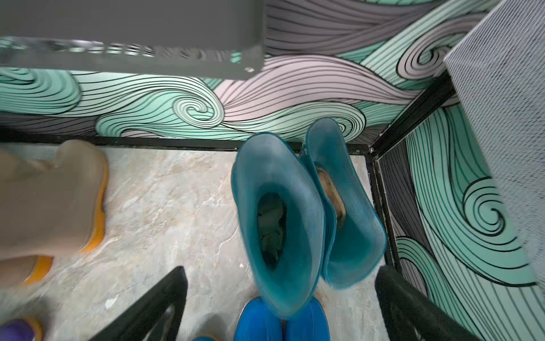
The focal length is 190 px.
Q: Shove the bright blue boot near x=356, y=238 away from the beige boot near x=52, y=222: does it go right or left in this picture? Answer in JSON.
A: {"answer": "right"}
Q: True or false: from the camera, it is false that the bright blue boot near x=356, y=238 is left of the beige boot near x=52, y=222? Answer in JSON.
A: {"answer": "true"}
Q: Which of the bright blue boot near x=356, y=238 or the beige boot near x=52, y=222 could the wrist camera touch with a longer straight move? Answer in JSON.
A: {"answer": "the beige boot"}
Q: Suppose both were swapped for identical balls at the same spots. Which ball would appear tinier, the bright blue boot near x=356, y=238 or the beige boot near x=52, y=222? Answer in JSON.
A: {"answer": "the beige boot"}
